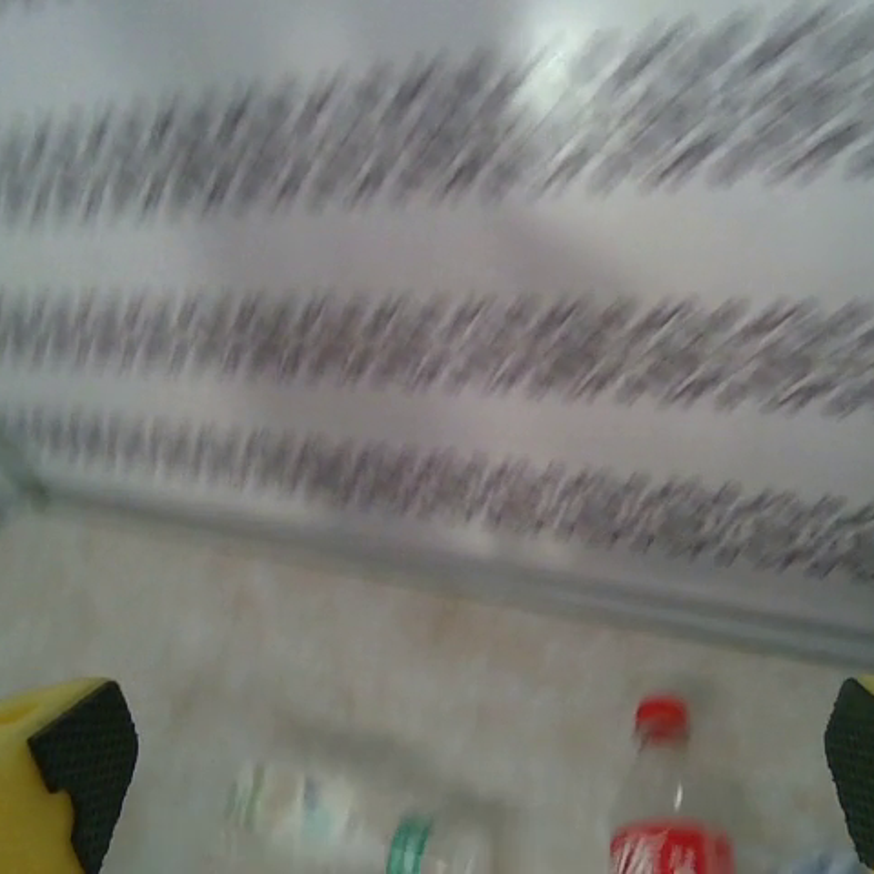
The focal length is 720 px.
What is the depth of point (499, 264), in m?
0.418
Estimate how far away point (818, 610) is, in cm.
49.1
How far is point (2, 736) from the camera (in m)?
0.074
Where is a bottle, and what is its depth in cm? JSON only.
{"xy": [306, 818], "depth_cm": 39.3}
